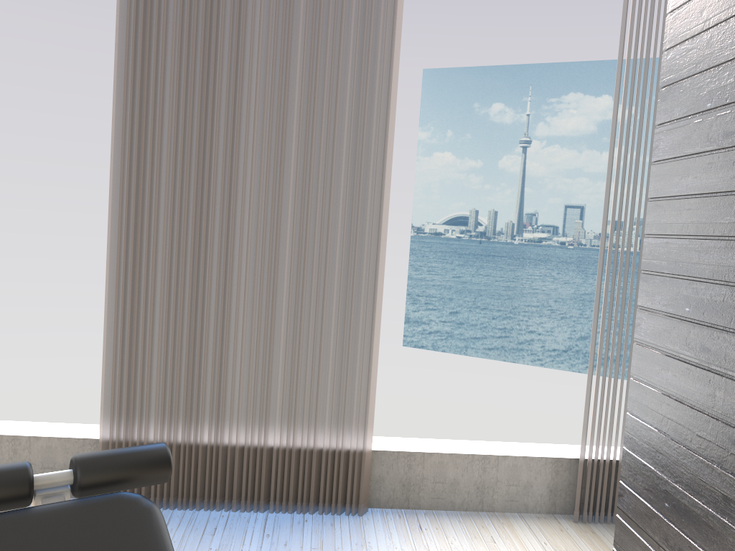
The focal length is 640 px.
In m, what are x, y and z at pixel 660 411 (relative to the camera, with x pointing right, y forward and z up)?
(0.95, 2.06, -0.44)

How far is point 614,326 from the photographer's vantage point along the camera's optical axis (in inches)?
108

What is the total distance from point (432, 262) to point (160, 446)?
3239 centimetres

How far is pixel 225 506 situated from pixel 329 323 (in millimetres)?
878

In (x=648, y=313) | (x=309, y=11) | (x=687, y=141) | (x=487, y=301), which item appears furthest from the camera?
(x=487, y=301)

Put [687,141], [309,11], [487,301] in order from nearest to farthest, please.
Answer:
[687,141]
[309,11]
[487,301]

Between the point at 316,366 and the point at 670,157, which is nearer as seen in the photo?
the point at 670,157

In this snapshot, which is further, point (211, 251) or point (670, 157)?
point (211, 251)

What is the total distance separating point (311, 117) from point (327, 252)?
55cm

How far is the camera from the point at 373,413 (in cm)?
272

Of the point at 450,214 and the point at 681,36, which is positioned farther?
the point at 450,214

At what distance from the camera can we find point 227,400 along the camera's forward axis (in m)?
2.65

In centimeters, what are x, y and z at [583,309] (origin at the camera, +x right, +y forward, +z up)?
(1028, 3024, -162)

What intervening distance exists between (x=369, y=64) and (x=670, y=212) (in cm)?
128

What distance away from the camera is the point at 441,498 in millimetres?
2815

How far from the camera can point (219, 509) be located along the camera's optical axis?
2666mm

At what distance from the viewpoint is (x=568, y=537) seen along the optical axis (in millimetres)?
2650

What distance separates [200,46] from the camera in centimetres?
252

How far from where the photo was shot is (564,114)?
30322 millimetres

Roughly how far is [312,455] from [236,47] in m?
1.71

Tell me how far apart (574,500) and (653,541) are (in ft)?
2.69

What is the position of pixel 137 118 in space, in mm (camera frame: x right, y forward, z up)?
(-909, 2516, 620)

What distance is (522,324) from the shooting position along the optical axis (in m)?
31.5
